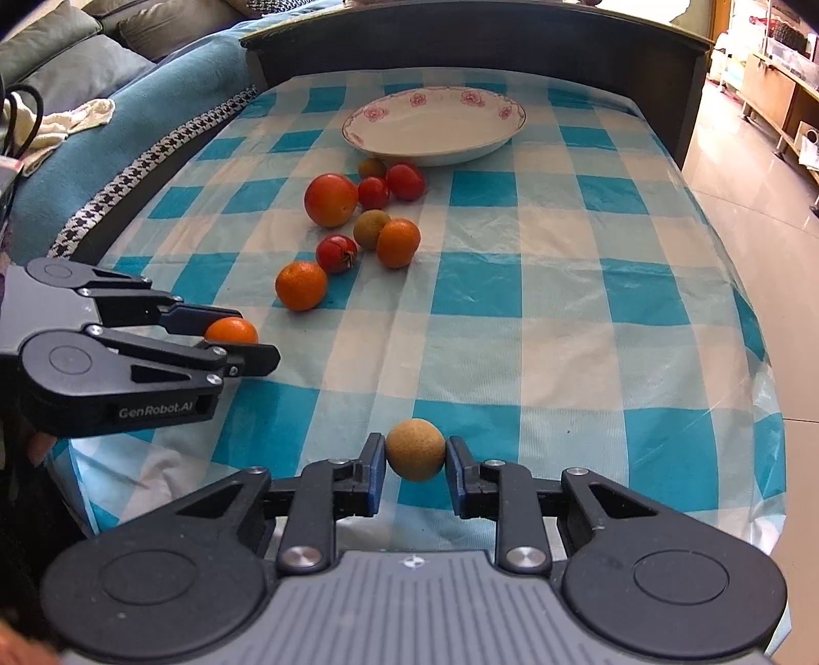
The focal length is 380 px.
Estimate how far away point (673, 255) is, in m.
0.226
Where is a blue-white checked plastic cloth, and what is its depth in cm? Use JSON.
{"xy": [569, 315], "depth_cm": 21.5}
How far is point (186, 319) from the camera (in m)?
0.191
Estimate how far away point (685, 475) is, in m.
0.149
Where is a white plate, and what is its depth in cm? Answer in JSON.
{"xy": [422, 126], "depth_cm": 36.0}
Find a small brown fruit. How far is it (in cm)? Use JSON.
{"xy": [368, 227], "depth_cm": 25.6}
